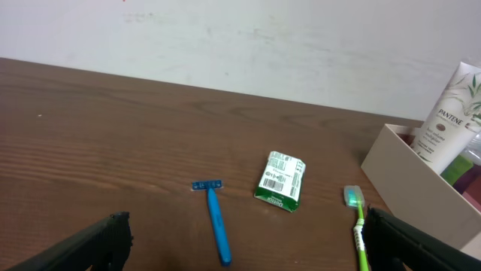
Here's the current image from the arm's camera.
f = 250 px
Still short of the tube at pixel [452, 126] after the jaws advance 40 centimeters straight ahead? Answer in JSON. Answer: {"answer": false}
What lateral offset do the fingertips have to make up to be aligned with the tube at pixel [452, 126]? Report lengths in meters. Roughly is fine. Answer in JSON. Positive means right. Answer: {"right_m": 0.26}
